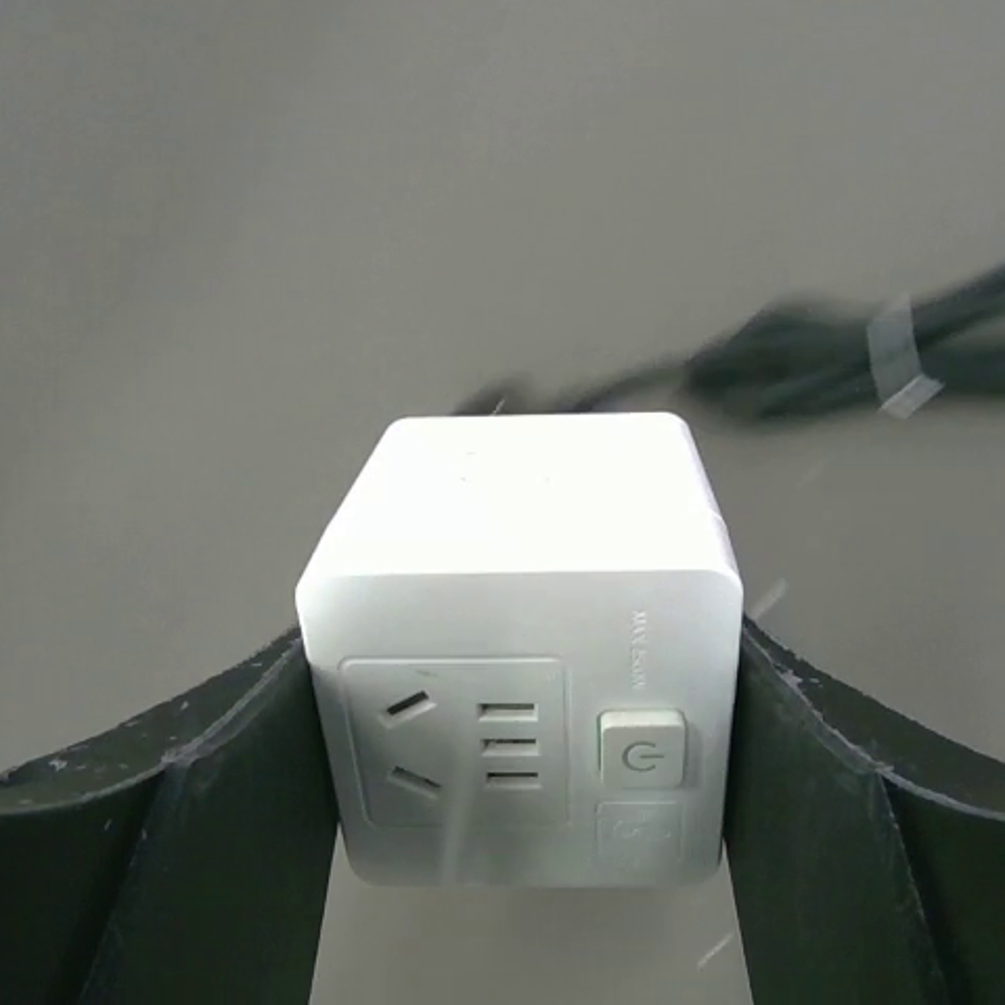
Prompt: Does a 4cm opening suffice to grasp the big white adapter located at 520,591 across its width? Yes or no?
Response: no

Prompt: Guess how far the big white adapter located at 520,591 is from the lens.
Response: 10.5cm

